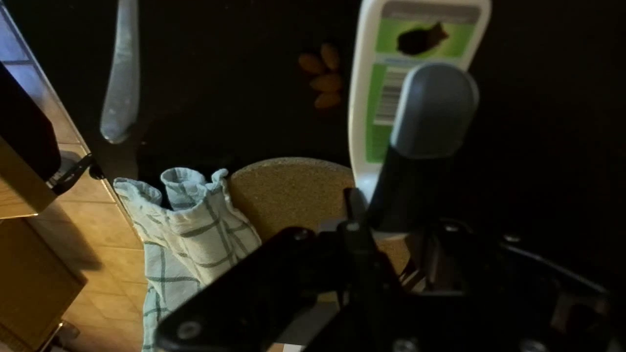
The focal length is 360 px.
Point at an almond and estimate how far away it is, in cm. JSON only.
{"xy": [309, 61], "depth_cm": 22.0}
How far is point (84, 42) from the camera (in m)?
0.234
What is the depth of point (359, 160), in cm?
16.0
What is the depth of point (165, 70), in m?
0.239
